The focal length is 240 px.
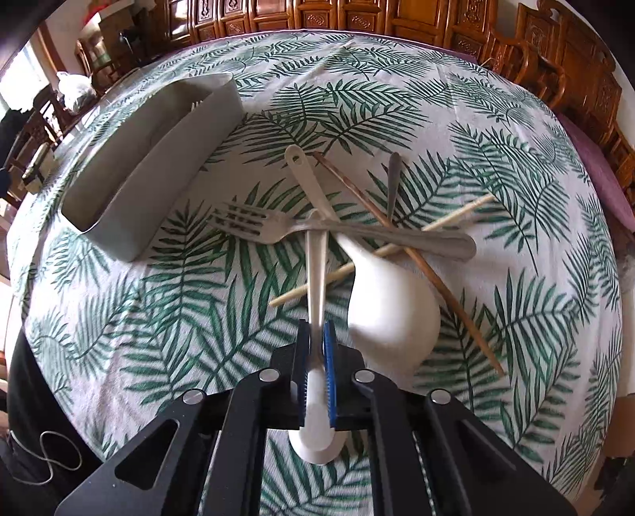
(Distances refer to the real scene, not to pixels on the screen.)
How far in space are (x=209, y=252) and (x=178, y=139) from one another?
9.8cm

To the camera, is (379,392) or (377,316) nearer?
(379,392)

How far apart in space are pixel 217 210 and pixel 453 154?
0.21m

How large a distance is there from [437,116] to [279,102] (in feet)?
0.59

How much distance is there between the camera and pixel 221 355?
0.437 ft

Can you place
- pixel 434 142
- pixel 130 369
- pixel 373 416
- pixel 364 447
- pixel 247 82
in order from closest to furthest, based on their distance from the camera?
pixel 373 416
pixel 364 447
pixel 130 369
pixel 434 142
pixel 247 82

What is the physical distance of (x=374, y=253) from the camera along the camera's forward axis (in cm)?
14.9

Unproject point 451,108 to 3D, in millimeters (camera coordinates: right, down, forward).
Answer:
(168, -197, 221)

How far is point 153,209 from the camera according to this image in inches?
6.31

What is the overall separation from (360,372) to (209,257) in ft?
0.42

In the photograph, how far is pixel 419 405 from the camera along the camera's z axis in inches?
2.61

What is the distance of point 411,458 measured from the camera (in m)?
0.04

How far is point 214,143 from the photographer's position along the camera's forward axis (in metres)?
0.20

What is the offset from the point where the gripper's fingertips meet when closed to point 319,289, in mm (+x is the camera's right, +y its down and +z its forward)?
(1, -24, 6)

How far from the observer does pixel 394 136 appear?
7.74 inches

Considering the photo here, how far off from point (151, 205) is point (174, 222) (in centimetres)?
2.5

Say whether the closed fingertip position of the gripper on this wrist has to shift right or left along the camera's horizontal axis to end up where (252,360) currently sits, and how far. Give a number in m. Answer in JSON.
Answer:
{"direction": "left", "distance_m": 0.038}

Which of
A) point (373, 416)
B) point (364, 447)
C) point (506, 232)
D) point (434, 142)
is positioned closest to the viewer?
point (373, 416)

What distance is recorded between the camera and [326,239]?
152 millimetres

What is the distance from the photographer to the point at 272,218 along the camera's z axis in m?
0.17

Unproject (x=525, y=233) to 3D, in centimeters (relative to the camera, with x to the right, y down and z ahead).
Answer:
(18.1, -3.0, 15.2)

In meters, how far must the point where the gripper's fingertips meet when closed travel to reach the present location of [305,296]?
0.03

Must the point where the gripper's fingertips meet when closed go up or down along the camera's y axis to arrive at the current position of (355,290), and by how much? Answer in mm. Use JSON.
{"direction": "up", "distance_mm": 24}

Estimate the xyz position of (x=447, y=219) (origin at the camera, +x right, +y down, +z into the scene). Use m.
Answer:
(0.096, -0.036, 0.158)

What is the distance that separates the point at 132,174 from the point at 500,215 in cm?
28.7

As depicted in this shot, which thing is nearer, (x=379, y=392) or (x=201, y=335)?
(x=379, y=392)
